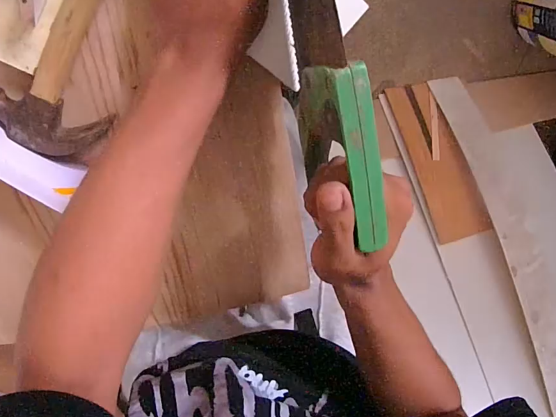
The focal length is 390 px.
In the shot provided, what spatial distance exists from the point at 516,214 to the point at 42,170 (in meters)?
1.177

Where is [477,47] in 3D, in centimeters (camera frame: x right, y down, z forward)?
(69.4, -53.5, 114.3)

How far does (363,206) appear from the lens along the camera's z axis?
9.61 inches

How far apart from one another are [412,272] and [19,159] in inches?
39.88

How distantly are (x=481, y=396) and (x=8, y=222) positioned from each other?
106.2 cm

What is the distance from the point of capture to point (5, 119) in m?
0.279

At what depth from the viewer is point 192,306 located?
477 mm

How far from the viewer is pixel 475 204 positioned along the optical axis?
3.485ft

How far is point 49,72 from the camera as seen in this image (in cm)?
26.9

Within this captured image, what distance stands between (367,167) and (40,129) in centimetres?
26.9

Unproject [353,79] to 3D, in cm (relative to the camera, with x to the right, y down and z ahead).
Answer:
(4.5, -7.5, 21.8)

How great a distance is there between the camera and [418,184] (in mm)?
1116

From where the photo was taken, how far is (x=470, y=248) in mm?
1038

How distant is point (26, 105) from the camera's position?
0.917ft

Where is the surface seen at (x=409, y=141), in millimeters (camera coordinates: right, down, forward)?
(412, -202, 1163)

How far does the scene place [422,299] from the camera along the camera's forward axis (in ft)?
3.385
